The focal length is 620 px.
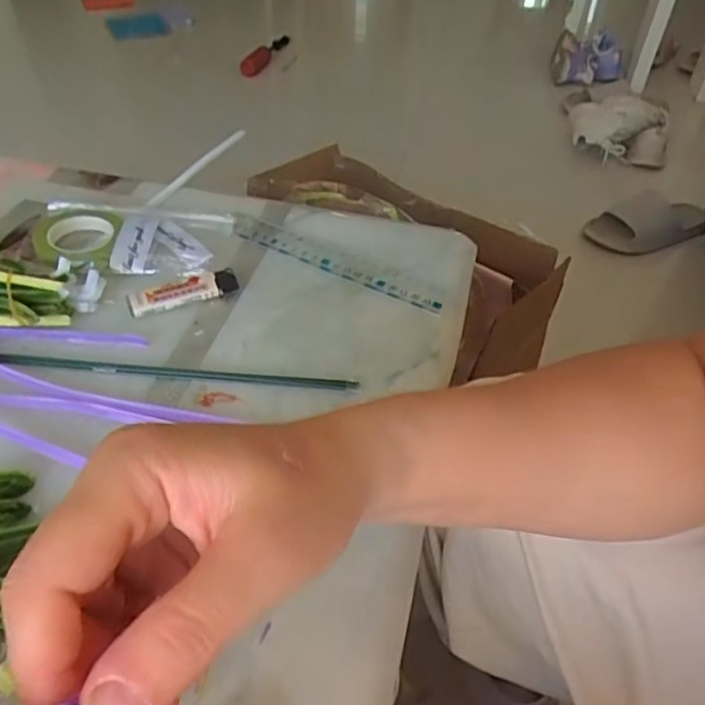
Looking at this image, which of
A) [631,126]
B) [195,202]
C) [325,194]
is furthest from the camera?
[631,126]

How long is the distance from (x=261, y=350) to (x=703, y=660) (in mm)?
311

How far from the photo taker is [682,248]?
1.292 m

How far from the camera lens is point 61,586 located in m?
0.150

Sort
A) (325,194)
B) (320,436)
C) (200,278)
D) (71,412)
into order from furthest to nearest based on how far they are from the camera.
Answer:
(325,194)
(200,278)
(71,412)
(320,436)

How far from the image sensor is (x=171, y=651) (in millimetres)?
147

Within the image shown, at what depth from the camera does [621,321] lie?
54.25 inches

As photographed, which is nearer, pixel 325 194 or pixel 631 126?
pixel 325 194

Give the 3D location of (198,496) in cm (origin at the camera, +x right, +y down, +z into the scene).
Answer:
(-4.2, 4.0, 17.1)

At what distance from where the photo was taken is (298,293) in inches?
18.46

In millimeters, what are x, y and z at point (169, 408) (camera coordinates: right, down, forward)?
(-112, 34, 379)

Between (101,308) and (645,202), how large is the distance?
122.8 centimetres

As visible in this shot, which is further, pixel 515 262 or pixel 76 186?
pixel 515 262

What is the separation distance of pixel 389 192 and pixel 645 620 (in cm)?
59.8

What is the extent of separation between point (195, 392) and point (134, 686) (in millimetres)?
263

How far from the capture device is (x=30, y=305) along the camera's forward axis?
0.423 meters

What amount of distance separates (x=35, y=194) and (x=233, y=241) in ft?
0.670

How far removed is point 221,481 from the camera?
0.172 meters

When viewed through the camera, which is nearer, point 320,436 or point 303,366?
point 320,436

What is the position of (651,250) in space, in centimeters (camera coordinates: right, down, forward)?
(61.1, -20.9, 127.1)

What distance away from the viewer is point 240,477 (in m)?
0.173

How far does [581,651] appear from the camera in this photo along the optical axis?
0.353m
